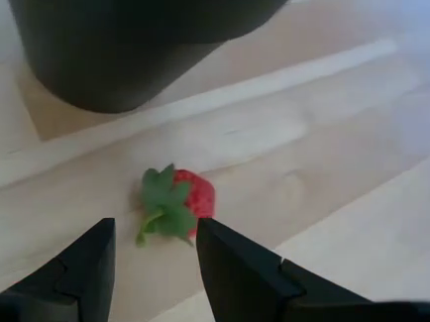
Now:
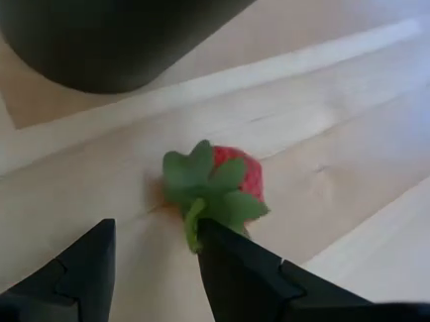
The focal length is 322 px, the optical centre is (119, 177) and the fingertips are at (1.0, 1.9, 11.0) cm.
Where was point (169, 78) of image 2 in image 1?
[161, 99]
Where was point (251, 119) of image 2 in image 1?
[227, 131]
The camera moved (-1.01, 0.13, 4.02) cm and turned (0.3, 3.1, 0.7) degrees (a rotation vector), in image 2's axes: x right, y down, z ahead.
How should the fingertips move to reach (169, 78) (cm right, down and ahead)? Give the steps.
Same point in image 1: (161, 99)
Lens distortion: small
Without the rotation = (161, 99) rotated by (-0.3, -3.1, -0.7) degrees = (142, 101)
Disparity in x = 142 − 169 = -27 px
Pixels from centre = 142 − 119 = 23 px
Depth = (focal length × move right − pixels from centre × move ahead) / disparity = (322 × (-1.01) − 23 × 4.02) / (-27) = (-325.22 − 92.46) / (-27) = -417.68 / (-27) = 15.5 cm
Right of the camera = (x − centre x) × depth / focal length = (169 − 119) × 15.5 / 322 = 2.4 cm
Down from the camera = (y − centre y) × depth / focal length = (78 − 177) × 15.5 / 322 = -4.8 cm
Offset = (right, down, depth) − fingertips = (2.4, -4.8, 15.5) − (1.0, 1.9, 11.0) = (1.4, -6.7, 4.5) cm
Would closing now pinch that exact spot? no
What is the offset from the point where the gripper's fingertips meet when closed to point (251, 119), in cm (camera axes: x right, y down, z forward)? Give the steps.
Same point in image 1: (227, 131)
Lens distortion: small
Without the rotation = (227, 131) rotated by (-0.3, -3.1, -0.7) degrees = (207, 132)
Disparity in x = 207 − 251 = -44 px
Pixels from centre = 207 − 119 = 88 px
Depth = (focal length × move right − pixels from centre × move ahead) / disparity = (322 × (-1.01) − 88 × 4.02) / (-44) = (-325.22 − 353.76) / (-44) = -678.98 / (-44) = 15.4 cm
Right of the camera = (x − centre x) × depth / focal length = (251 − 119) × 15.4 / 322 = 6.3 cm
Down from the camera = (y − centre y) × depth / focal length = (119 − 177) × 15.4 / 322 = -2.8 cm
Offset = (right, down, depth) − fingertips = (6.3, -2.8, 15.4) − (1.0, 1.9, 11.0) = (5.3, -4.7, 4.4) cm
Would closing now pinch that exact spot? no
